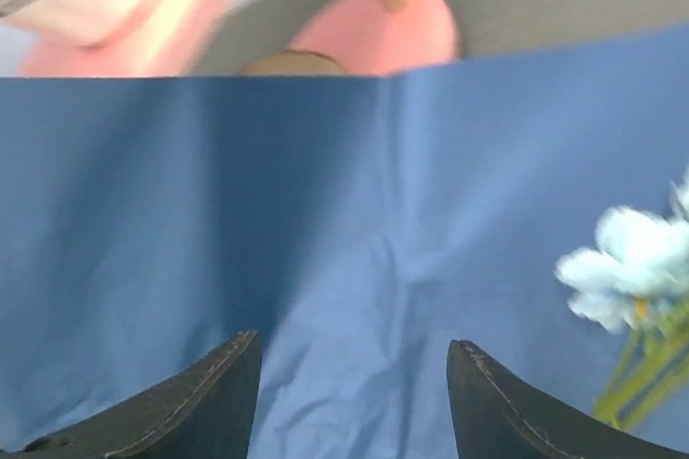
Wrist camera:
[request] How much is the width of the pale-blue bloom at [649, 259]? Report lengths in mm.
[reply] ~45 millimeters
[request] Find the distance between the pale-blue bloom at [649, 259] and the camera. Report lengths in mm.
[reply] ~238 millimeters
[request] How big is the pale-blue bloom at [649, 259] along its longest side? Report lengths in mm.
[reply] ~65 millimeters
